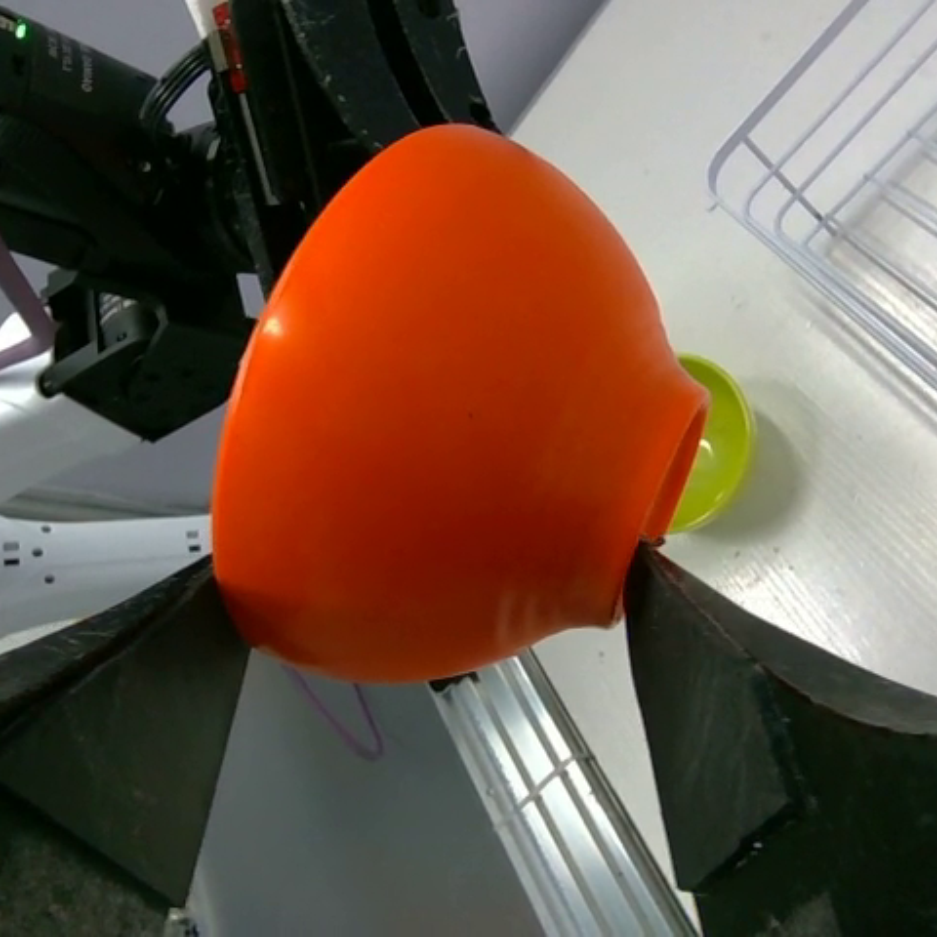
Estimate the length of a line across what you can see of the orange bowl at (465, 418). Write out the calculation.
True span ≈ 9.0 cm
Edge pixels: (359, 677), (565, 177)
Apparent span = √((565 - 359)² + (677 - 177)²) = 541 px
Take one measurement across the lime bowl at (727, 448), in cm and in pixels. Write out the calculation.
True span ≈ 9.2 cm
Edge pixels: (710, 522), (719, 366)
Apparent span = √((719 - 710)² + (522 - 366)²) = 156 px
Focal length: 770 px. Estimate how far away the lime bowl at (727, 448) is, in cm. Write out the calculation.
Depth = focal length · true span / apparent span = 770 · 9.2 / 156 = 45.4 cm
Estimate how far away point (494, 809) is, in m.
0.568
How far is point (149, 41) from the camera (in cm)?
54.8
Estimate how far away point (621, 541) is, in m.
0.129
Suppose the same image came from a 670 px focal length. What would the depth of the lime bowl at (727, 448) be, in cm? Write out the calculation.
Depth = focal length · true span / apparent span = 670 · 9.2 / 156 = 39.5 cm
